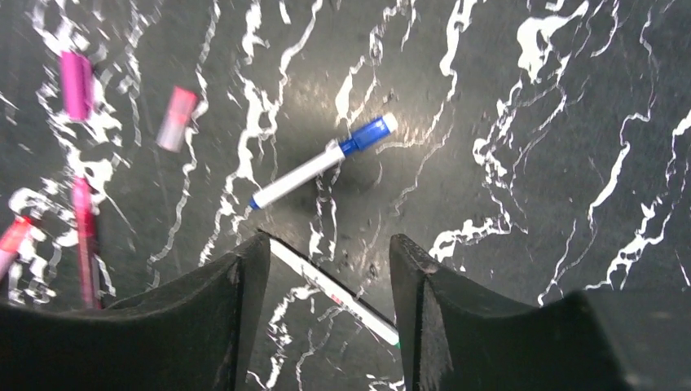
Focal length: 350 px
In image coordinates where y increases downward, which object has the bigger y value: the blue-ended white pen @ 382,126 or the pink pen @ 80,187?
the pink pen
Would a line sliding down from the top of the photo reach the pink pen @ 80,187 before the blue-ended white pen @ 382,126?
no
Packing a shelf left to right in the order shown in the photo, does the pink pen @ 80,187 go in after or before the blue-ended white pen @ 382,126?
before
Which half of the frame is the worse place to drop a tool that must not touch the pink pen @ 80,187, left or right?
left
